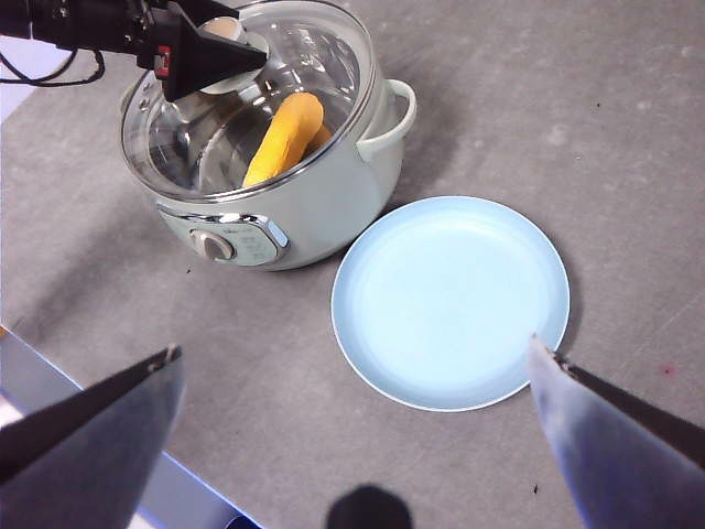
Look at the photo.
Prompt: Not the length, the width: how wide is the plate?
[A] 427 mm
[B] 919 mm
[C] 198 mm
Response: C

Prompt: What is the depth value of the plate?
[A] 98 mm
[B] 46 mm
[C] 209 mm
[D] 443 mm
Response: D

